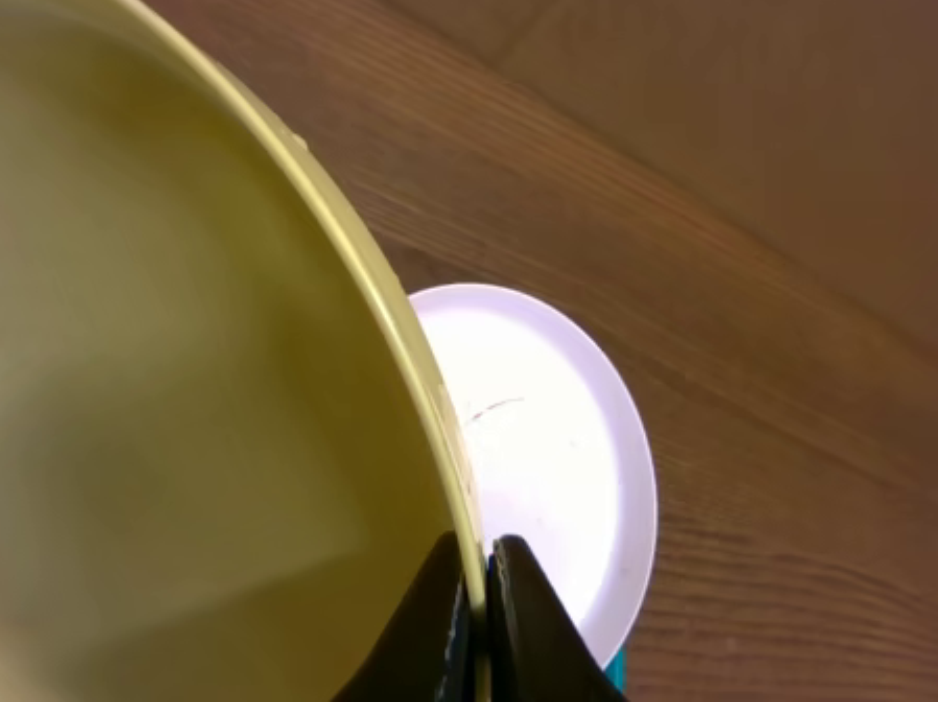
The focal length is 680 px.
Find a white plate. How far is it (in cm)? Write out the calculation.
Location: (548, 412)
Edge pixels: (504, 288), (614, 654)
Size in pixels = sqrt((614 - 504)^2 + (654 - 288)^2) = 382 px
Physical size: about 17.2 cm
Depth = focal length * physical size / size in pixels = 680 * 17.2 / 382 = 30.6 cm
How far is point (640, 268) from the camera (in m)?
0.450
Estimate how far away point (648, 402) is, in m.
0.412
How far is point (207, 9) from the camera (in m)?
0.327
